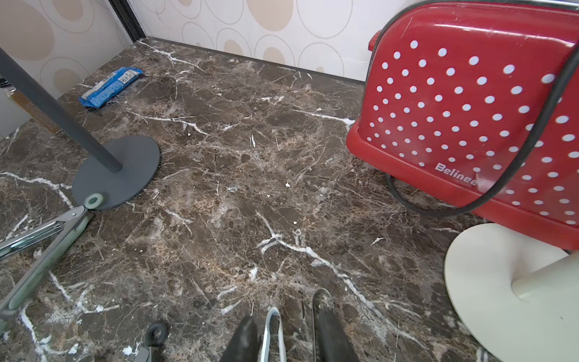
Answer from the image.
The direct distance between the cream-white rack at <504, 340> and the spot at pixel <70, 238> works out to 50.4 cm.
The z-distance from the camera to the cream-white rack at <504, 340> is 22.1 cm.
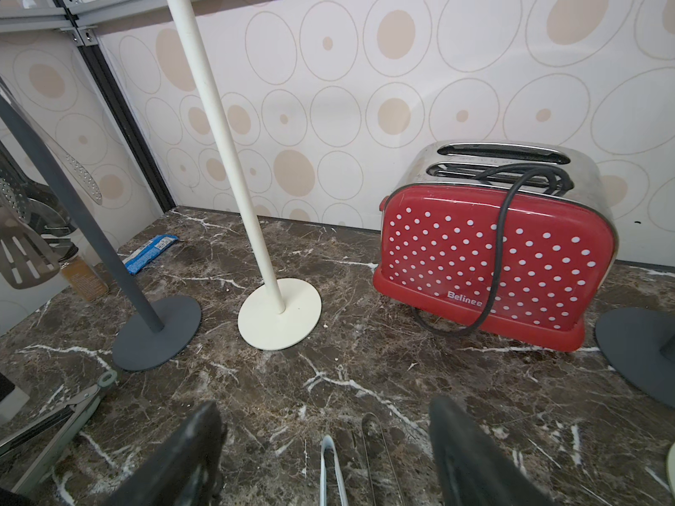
The direct distance between the rack bases at <158, 331> and the spot at pixel <54, 461> works out to 17.6 cm.
The z-distance from the camera to the rack bases at <158, 331> is 45.1 cm.
